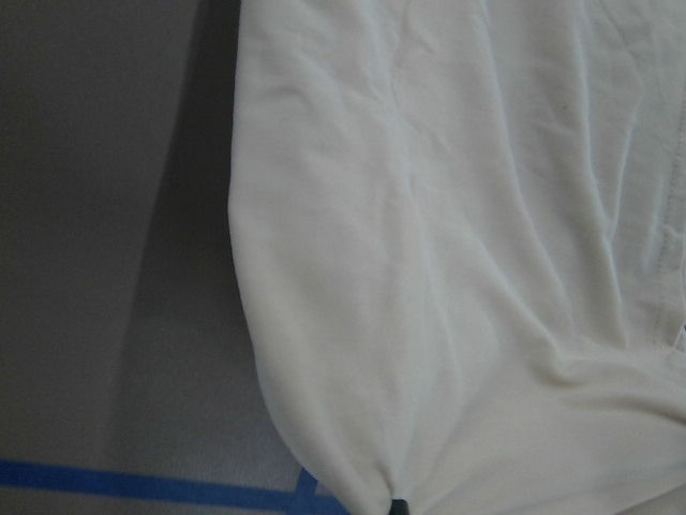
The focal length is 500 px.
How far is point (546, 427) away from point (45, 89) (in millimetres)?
246

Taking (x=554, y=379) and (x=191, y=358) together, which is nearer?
(x=191, y=358)

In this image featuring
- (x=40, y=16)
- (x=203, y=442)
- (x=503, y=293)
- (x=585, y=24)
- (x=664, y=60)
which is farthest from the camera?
(x=664, y=60)

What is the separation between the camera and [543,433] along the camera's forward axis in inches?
9.01

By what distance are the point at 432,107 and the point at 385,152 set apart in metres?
0.043

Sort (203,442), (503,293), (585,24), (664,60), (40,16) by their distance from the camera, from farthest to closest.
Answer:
(664,60), (585,24), (503,293), (203,442), (40,16)

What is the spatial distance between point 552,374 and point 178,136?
0.199m

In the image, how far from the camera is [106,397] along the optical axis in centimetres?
18.9

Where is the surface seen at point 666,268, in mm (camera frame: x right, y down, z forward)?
(190, 5, 292)

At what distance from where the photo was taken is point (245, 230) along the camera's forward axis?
157mm

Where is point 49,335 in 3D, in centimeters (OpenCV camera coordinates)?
(-10.6, 2.7, 18.0)

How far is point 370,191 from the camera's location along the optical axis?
0.179 m

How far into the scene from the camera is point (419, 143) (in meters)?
0.211

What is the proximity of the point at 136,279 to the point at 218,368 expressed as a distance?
0.048 metres

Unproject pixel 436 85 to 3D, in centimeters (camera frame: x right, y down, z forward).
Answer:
(4.0, -7.6, 21.6)

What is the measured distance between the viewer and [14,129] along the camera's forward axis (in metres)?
0.169

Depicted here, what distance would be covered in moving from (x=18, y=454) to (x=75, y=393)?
28 mm

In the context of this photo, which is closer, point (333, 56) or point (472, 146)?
point (333, 56)

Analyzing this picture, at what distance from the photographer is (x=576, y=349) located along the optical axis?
25.3 cm

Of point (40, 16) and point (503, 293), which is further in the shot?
point (503, 293)

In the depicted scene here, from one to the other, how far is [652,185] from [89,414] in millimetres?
306

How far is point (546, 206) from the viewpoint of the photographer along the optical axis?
249mm

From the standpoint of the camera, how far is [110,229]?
18.4 centimetres
